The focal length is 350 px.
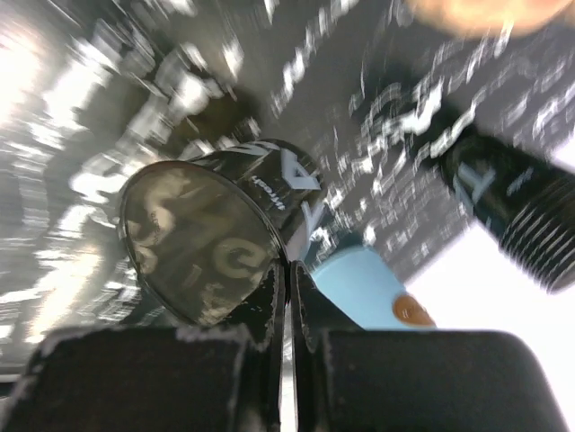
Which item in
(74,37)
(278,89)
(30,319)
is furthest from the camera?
(30,319)

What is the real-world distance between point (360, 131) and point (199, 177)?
165mm

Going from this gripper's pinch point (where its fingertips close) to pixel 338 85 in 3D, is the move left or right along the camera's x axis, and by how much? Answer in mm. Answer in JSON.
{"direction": "right", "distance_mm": 33}

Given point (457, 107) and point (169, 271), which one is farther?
point (457, 107)

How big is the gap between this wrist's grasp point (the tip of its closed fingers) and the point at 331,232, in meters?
0.197

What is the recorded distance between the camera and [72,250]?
8.89 inches

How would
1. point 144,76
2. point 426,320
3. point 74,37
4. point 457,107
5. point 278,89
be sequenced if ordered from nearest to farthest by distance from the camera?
1. point 74,37
2. point 144,76
3. point 278,89
4. point 457,107
5. point 426,320

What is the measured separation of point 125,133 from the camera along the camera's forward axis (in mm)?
192

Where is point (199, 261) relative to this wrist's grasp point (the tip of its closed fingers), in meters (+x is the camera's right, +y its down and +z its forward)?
(-0.040, 0.000, 0.013)

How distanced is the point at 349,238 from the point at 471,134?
15.2 centimetres

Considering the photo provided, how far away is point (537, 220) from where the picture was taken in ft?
0.864

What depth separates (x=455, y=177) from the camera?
1.073 feet

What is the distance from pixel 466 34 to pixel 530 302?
1.239ft

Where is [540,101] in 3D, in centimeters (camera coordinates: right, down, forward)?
(25.2, -12.0, 35.2)

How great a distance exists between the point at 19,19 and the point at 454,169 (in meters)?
0.323

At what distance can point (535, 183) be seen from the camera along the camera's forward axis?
27.2 centimetres

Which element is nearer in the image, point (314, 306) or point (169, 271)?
point (314, 306)

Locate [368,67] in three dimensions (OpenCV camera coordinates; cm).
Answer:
(5.2, -10.2, 23.3)

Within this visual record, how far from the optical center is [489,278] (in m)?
0.503

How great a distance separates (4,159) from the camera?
0.570ft

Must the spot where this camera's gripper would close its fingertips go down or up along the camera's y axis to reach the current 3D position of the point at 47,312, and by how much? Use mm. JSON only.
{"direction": "down", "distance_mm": 48}

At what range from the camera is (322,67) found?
0.718ft

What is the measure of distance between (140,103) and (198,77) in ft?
0.110

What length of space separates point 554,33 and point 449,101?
10.7 cm

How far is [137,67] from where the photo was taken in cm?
17.3

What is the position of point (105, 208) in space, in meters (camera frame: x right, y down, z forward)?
(-0.115, -0.007, 0.217)
